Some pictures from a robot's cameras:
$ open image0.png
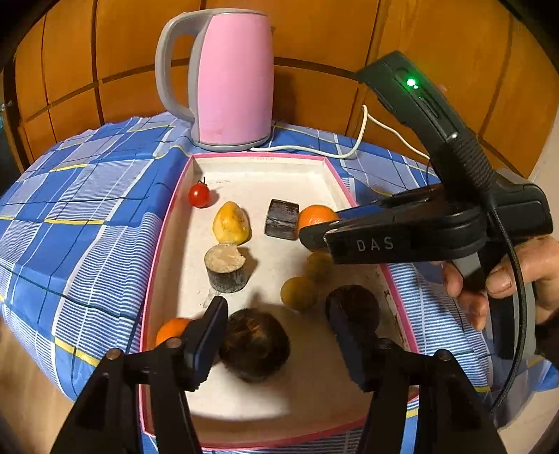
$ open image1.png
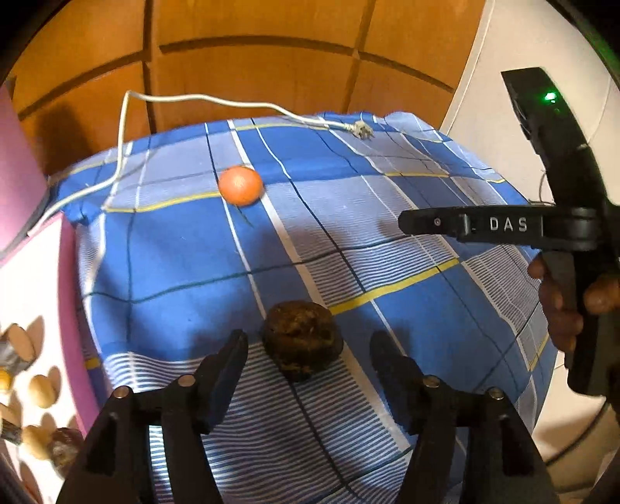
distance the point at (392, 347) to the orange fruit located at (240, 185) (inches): 7
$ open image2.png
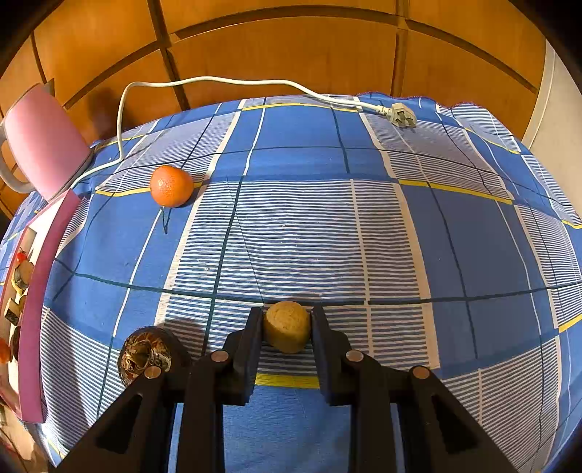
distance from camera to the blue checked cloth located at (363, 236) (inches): 6
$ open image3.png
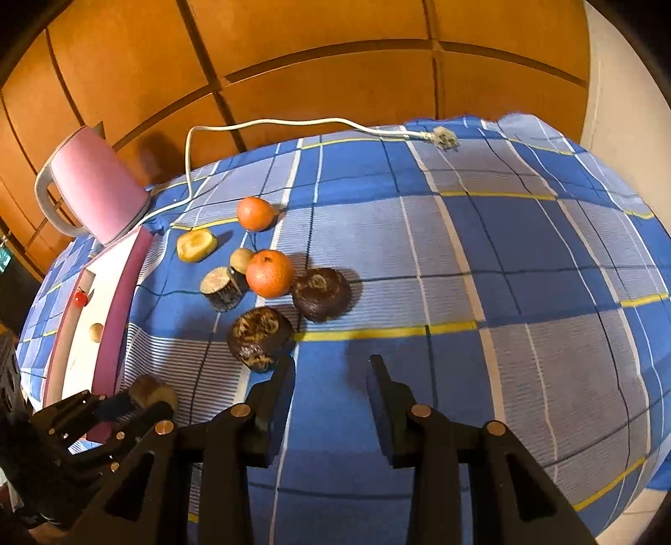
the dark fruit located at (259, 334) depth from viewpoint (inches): 7
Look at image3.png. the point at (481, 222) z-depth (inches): 8
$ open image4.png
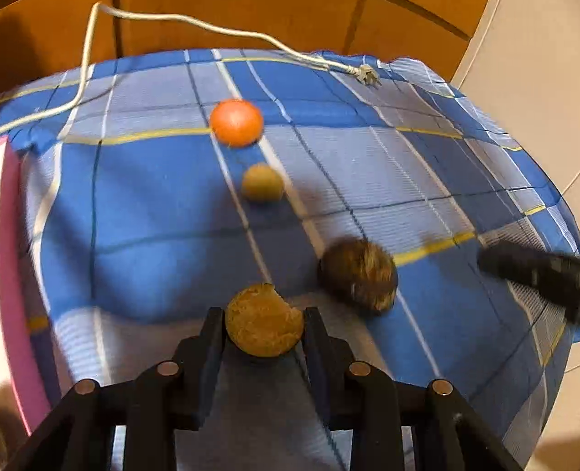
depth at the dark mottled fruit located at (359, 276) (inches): 6
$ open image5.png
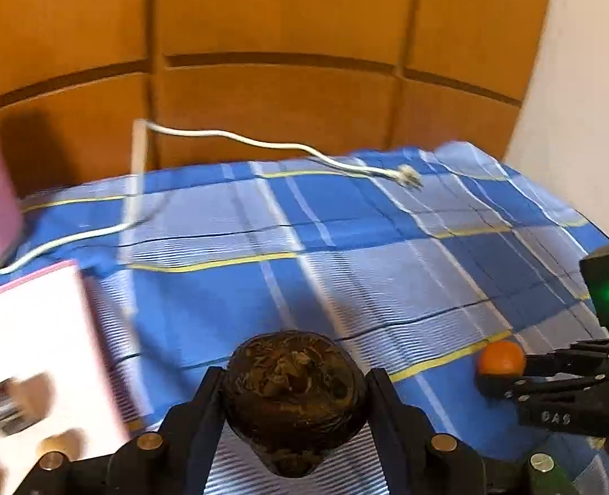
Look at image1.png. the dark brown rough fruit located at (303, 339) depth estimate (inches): 5
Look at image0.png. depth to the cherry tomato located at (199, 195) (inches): 9
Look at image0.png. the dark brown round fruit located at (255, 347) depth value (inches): 4
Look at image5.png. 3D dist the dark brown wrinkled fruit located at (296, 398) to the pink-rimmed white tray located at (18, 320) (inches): 11
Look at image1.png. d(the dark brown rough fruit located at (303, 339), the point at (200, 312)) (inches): 3
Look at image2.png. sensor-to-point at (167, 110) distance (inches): 13
